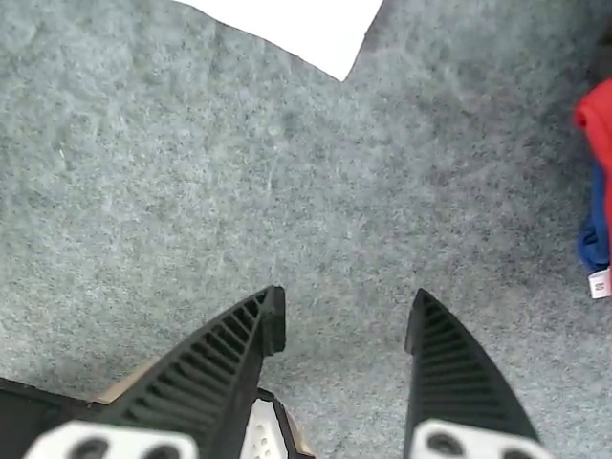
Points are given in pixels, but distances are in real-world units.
Operator: How distant is the spot at pixel (64, 82) from the spot at pixel (500, 58)? A rough figure will do.
Robot: 18 cm.
Operator: Checking: how far is the spot at pixel (255, 207) from my camera right now? A rough figure will do.
Robot: 21 cm.
Operator: What is the distance between the camera and the spot at pixel (548, 245)? A rough figure will do.
Robot: 21 cm.
Operator: For the log: distance between the spot at pixel (590, 181) and the spot at pixel (548, 245)? A rough figure will do.
Robot: 4 cm.
